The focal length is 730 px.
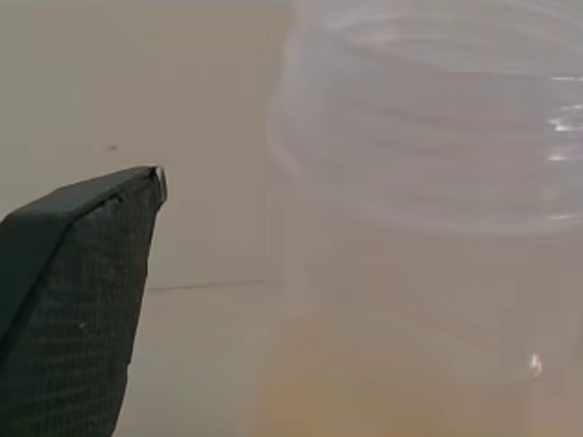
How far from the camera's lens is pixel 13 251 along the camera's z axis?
72 mm

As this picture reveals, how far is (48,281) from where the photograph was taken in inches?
2.74

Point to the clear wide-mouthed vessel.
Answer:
[449, 248]

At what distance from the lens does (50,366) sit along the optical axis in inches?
2.76

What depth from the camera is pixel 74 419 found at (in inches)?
2.97
